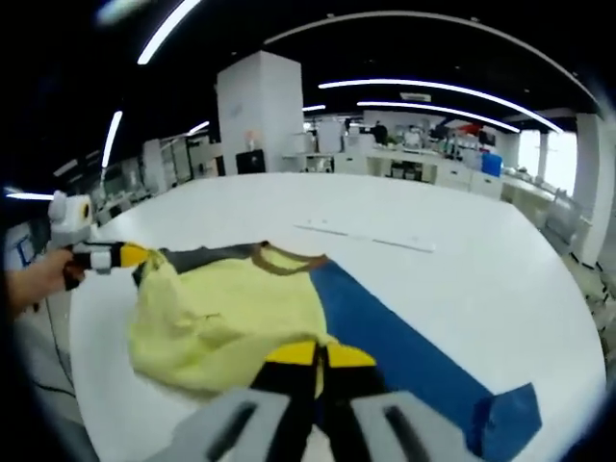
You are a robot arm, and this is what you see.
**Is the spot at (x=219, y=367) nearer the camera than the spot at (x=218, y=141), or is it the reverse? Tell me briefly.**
The spot at (x=219, y=367), it seems.

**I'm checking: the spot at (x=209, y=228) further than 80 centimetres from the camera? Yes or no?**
No

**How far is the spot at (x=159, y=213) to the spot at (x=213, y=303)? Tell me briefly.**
It comes to 79.9 centimetres.

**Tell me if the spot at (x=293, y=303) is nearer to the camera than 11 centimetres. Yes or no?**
No

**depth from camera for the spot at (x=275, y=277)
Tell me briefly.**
28.2 centimetres, roughly.

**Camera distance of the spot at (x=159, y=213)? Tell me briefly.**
Somewhere near 72.1 centimetres.

